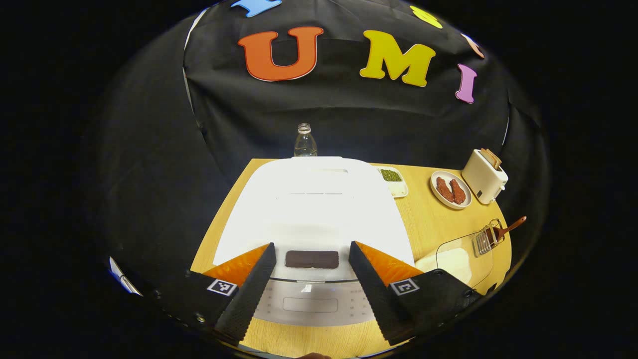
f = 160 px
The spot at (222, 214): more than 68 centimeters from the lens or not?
no
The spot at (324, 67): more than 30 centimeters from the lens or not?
yes
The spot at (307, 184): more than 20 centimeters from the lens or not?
yes
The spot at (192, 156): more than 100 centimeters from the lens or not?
no
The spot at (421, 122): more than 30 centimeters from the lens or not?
yes
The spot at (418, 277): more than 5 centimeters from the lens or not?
yes
